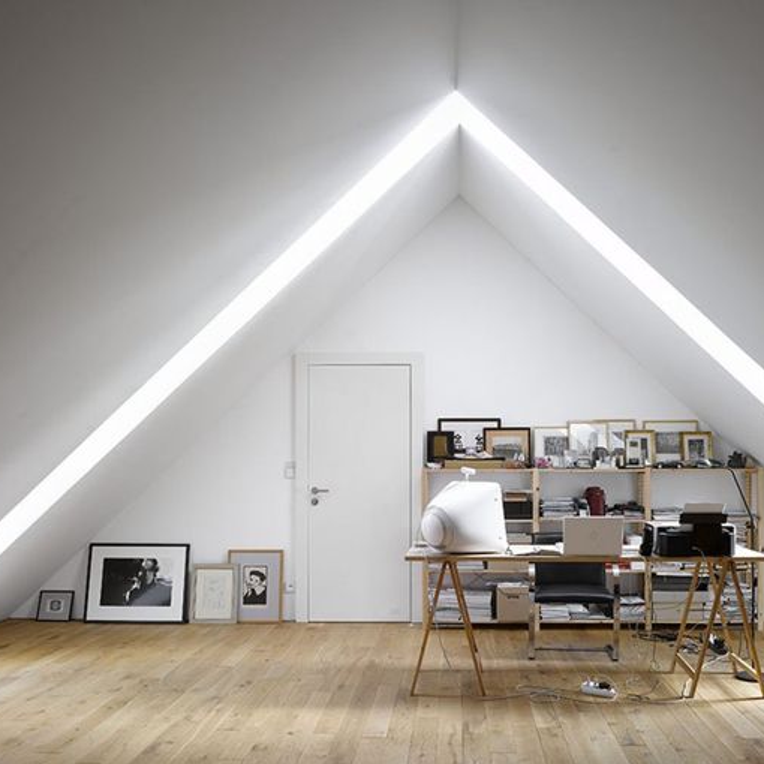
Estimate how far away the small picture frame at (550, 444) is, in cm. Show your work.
Endpoints: (550, 426), (550, 467)
Real size ≈ 30.9 cm
Size in pixels = 467 - 426 = 41 px
Focal length ≈ 930 px
Distance = focal length * real size / size in pixels = 930 * 30.9 / 41 = 700.9 cm
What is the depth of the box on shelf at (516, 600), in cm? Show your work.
Endpoints: (513, 582), (513, 623)
Real size ≈ 29.5 cm
Size in pixels = 623 - 582 = 41 px
Distance = focal length * real size / size in pixels = 930 * 29.5 / 41 = 669.1 cm
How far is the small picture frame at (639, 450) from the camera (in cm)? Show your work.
Endpoints: (639, 429), (639, 467)
Real size ≈ 28.1 cm
Size in pixels = 467 - 429 = 38 px
Distance = focal length * real size / size in pixels = 930 * 28.1 / 38 = 687.7 cm
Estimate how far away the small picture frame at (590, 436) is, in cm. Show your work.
Endpoints: (567, 437), (607, 437)
Real size ≈ 30.9 cm
Size in pixels = 607 - 567 = 40 px
Distance = focal length * real size / size in pixels = 930 * 30.9 / 40 = 718.4 cm
